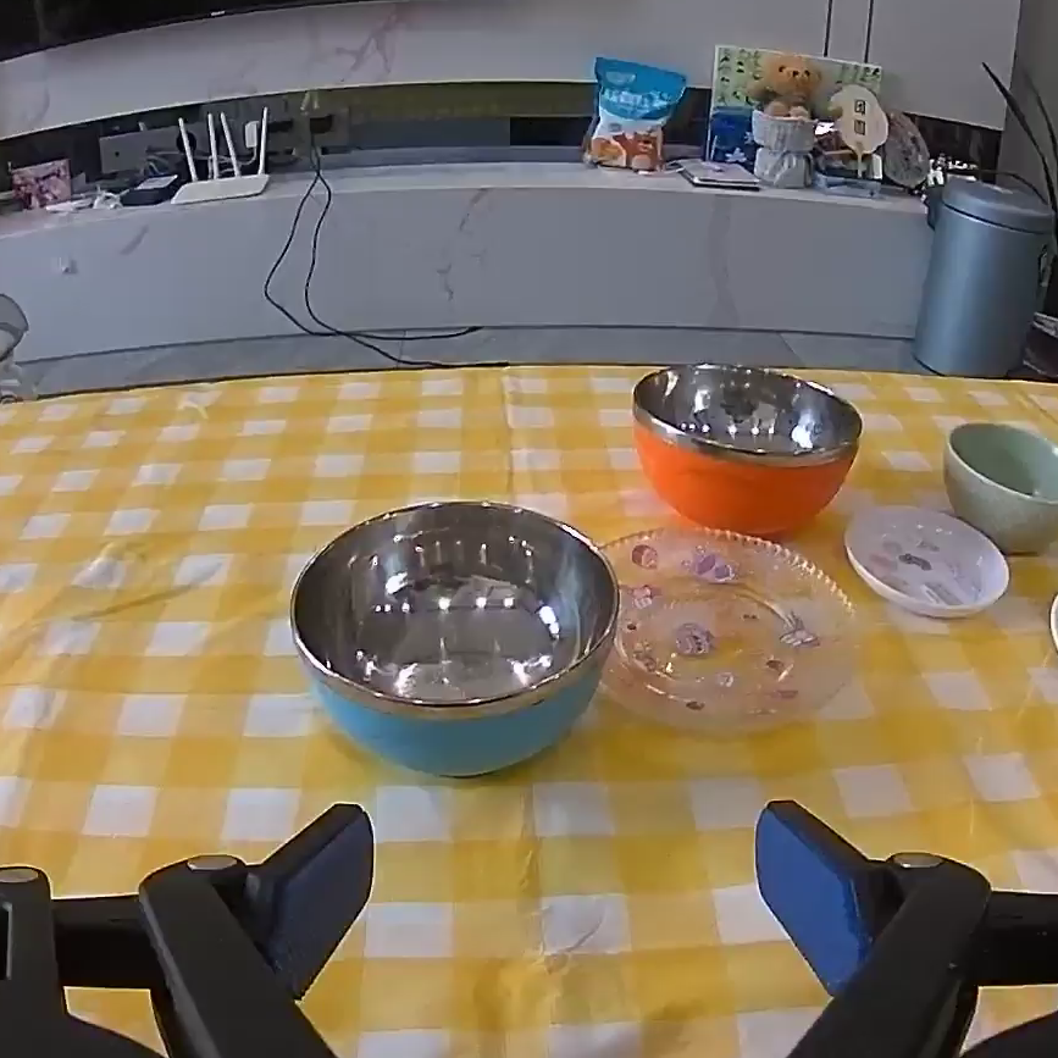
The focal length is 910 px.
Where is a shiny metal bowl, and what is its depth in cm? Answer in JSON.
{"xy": [738, 414], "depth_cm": 49.1}
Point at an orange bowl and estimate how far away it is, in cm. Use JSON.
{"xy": [697, 458], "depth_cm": 42.7}
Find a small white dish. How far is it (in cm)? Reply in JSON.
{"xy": [928, 563], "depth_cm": 46.6}
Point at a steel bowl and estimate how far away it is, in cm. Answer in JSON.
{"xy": [453, 633], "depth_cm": 35.5}
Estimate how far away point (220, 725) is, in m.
0.364
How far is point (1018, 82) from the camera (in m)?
1.628
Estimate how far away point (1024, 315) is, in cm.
154.3
